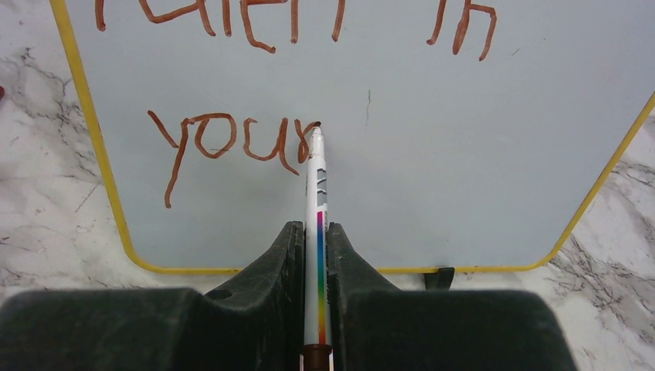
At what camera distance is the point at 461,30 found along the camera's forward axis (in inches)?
7.07

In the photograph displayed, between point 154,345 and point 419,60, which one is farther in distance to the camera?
point 419,60

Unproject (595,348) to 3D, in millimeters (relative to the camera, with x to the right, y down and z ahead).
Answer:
(251, 153, 314)

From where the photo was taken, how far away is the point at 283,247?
108 mm

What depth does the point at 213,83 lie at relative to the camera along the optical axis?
0.18 m

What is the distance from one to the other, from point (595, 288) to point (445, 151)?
0.844 ft

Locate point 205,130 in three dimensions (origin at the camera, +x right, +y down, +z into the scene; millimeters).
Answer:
(-72, -33, 194)

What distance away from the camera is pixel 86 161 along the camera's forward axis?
0.953ft

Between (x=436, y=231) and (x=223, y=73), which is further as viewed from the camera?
(x=436, y=231)

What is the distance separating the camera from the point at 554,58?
194 millimetres

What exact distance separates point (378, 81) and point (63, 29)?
0.520ft

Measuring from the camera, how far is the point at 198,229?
9.17 inches

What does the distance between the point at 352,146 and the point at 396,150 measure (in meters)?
0.03

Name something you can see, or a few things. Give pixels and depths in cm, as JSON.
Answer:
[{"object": "white marker", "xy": [317, 201], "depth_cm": 15.3}, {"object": "board", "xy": [479, 154], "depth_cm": 22.6}]

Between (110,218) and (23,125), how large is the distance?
0.387ft

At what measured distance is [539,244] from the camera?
0.928 ft

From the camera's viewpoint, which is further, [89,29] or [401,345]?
[89,29]

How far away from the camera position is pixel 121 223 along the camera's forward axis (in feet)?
0.73
